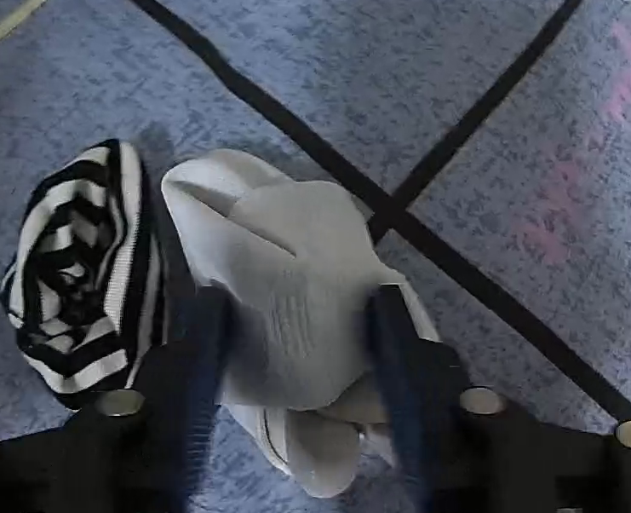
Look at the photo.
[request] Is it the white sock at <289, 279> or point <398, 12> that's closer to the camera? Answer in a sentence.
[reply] The white sock at <289, 279> is nearer.
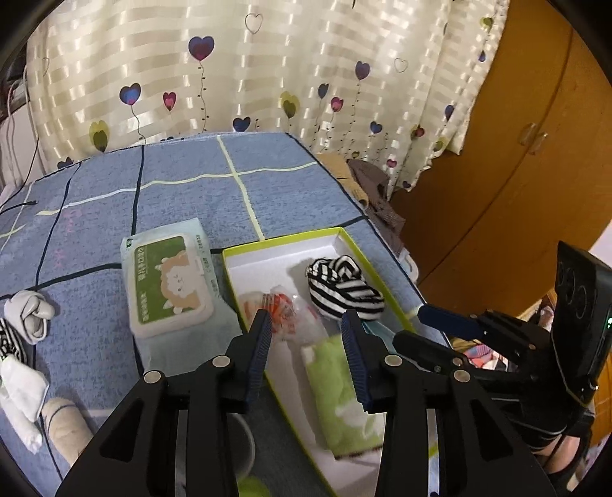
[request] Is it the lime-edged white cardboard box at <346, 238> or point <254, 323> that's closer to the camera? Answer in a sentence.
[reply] Point <254, 323> is nearer.
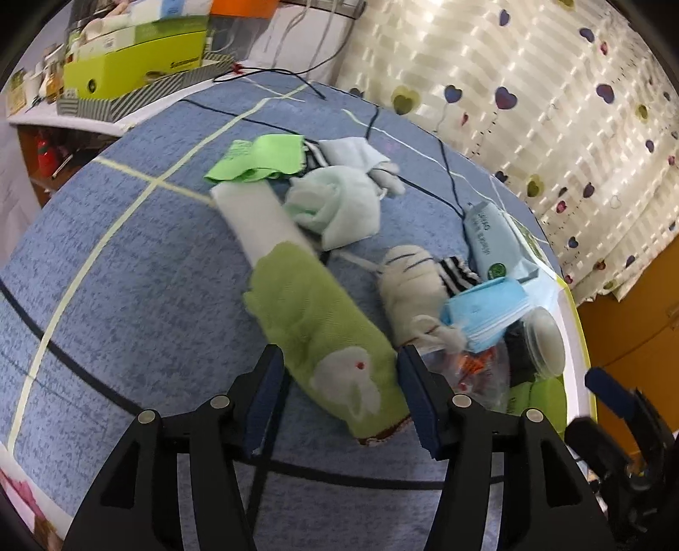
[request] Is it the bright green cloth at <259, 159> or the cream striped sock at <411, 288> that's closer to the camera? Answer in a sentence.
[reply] The cream striped sock is nearer.
